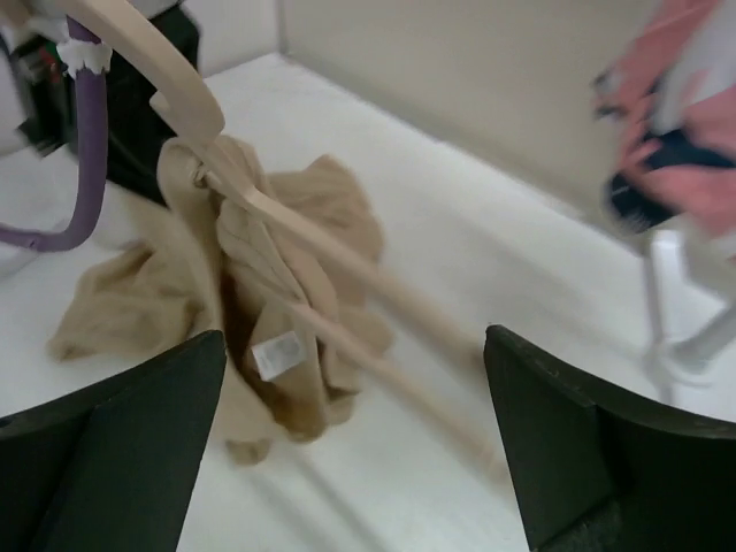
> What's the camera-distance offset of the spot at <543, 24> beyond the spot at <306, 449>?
130 mm
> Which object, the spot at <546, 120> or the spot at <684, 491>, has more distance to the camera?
the spot at <546, 120>
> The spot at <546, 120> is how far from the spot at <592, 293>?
239 mm
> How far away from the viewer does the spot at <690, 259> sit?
541 mm
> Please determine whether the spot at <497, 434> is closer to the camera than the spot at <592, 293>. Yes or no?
yes
